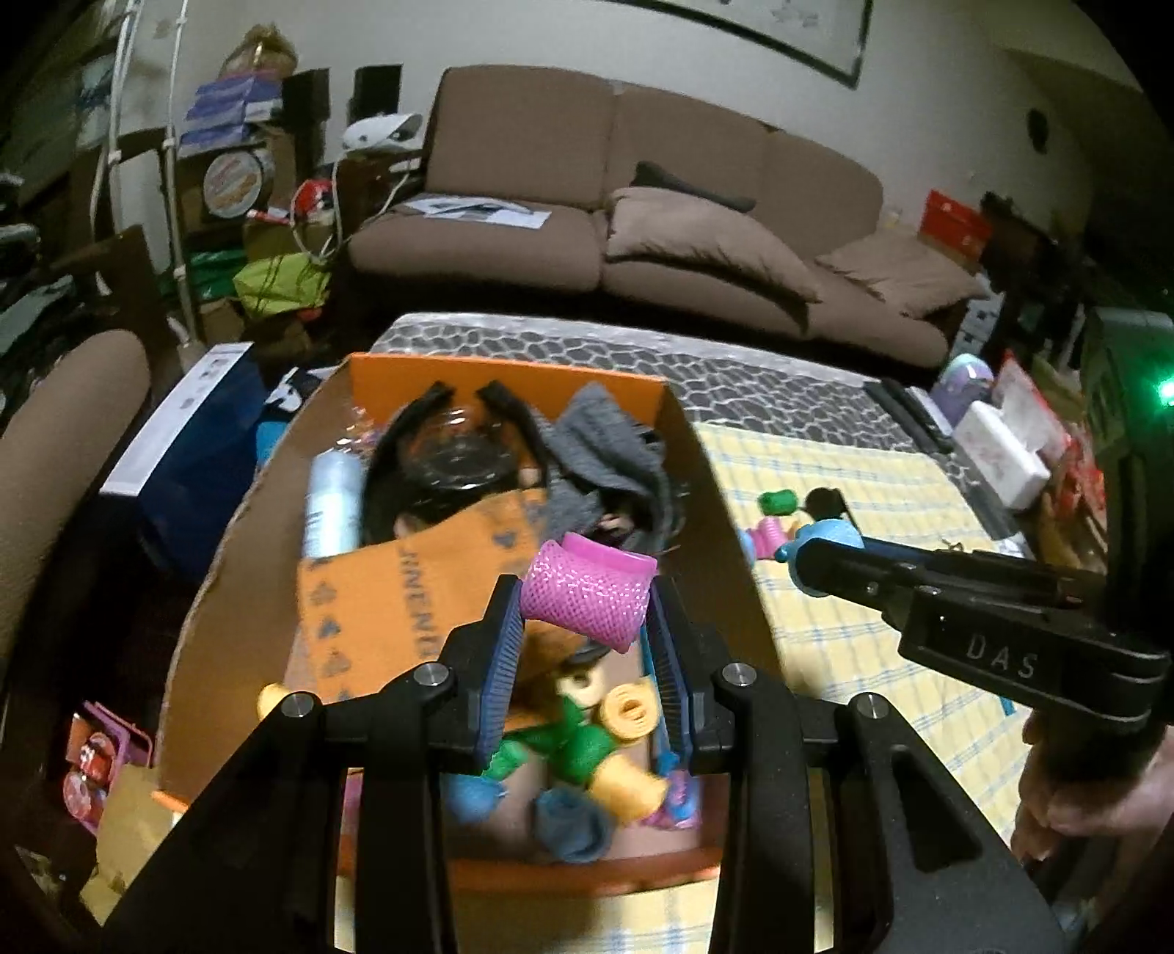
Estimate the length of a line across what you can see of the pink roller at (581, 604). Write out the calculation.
Physical size: about 2.0 cm
Opposite edges: (572, 631), (598, 560)
Size in the image = sqrt((598 - 572)^2 + (631 - 560)^2) = 76 px
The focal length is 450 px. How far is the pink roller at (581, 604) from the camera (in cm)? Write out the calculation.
Depth = focal length * physical size / size in the image = 450 * 2.0 / 76 = 11.8 cm
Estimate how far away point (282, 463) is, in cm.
21.0
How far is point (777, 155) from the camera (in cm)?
125.4
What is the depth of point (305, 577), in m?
0.18
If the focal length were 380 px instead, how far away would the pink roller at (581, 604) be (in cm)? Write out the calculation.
Depth = focal length * physical size / size in the image = 380 * 2.0 / 76 = 10.0 cm
